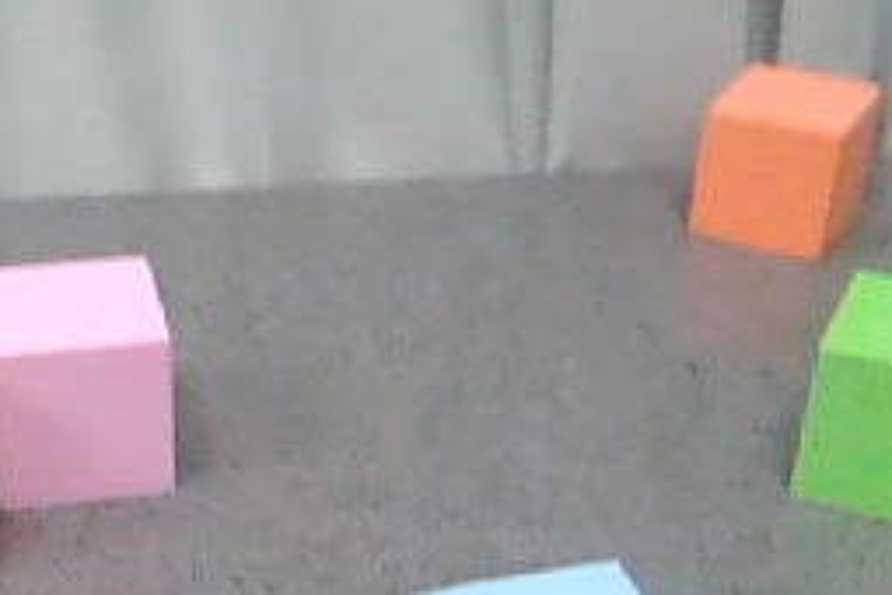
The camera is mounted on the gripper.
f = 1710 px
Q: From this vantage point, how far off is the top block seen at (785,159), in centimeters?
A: 72.0 cm
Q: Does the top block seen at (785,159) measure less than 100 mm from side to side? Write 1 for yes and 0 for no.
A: 1
